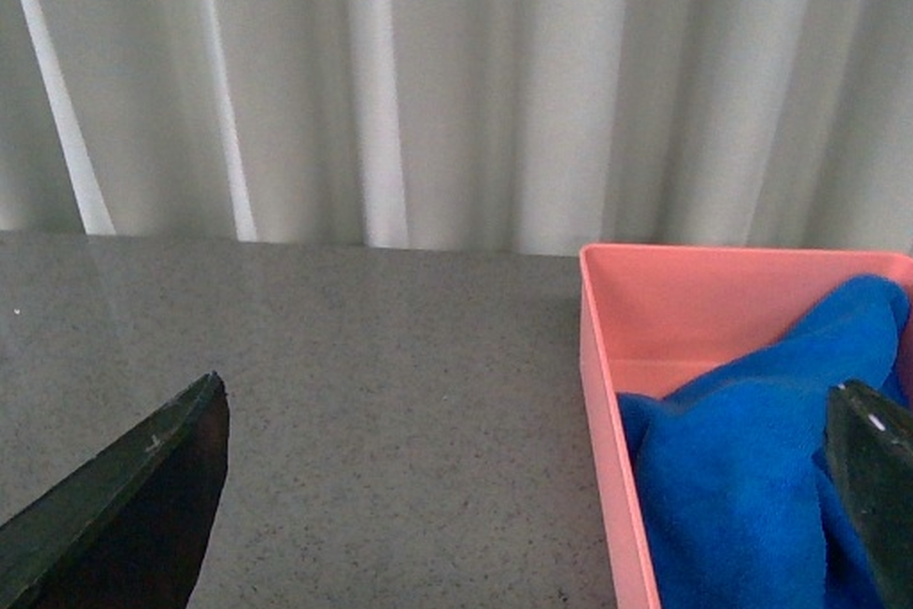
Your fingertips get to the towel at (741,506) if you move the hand 13.2cm to the right, 21.9cm down and 15.9cm forward.
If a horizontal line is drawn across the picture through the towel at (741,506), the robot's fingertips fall above it.
